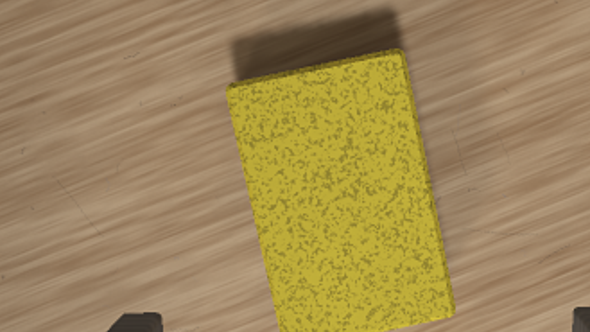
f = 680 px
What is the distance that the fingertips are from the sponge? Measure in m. Measured at the fingertips, my distance to the sponge is 0.118 m.
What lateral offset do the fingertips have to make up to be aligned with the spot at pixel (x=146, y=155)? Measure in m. Measured sideways from the fingers, the position of the spot at pixel (x=146, y=155) is 0.088 m left.
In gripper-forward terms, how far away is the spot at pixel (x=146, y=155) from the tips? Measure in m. The axial distance from the jaws to the spot at pixel (x=146, y=155) is 0.145 m.
